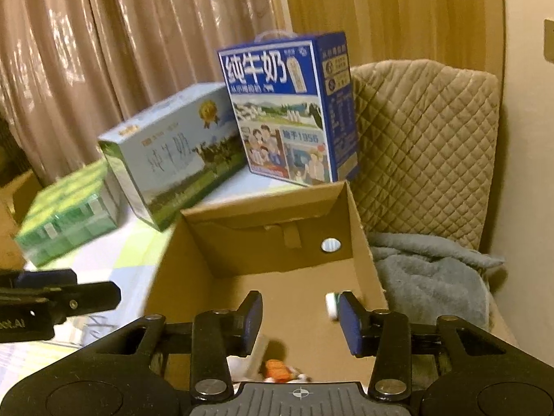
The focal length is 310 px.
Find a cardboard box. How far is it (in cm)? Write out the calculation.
Pixel: (263, 244)
Endpoints: (260, 332), (319, 186)
Apparent size = √((319 − 260)² + (332 − 186)²) = 157 px
Physical size ≈ 19.4 cm
Distance from the camera = focal length × physical size ÷ apparent size = 310 × 19.4 ÷ 157 = 38.3 cm
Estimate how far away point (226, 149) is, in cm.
63.7
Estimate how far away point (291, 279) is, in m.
0.421
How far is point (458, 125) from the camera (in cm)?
57.7
